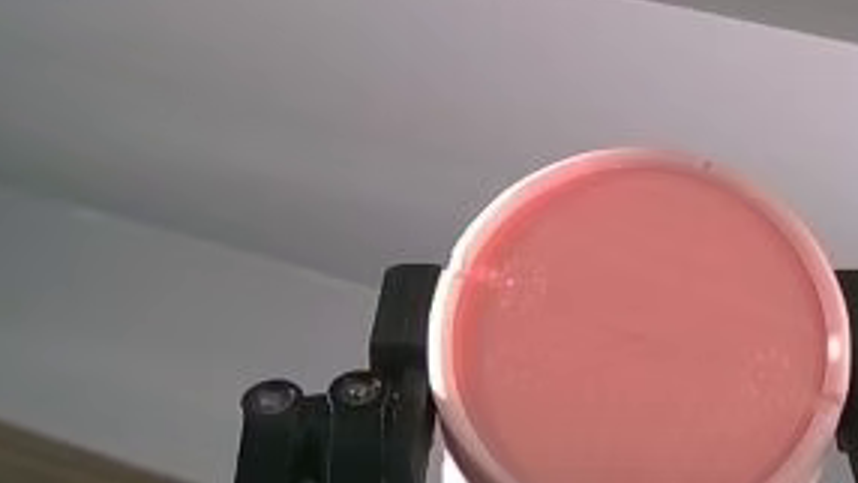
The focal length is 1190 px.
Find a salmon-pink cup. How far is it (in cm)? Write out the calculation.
Location: (640, 322)
Edges: (430, 359), (846, 344)
Size in the image = sqrt((846 - 430)^2 + (359 - 344)^2) = 416 px
True size ≈ 5.3 cm
Depth = focal length * true size / size in the image = 1190 * 5.3 / 416 = 15.2 cm
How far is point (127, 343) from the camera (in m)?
1.159
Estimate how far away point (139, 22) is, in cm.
89.7
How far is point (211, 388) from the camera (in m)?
1.125
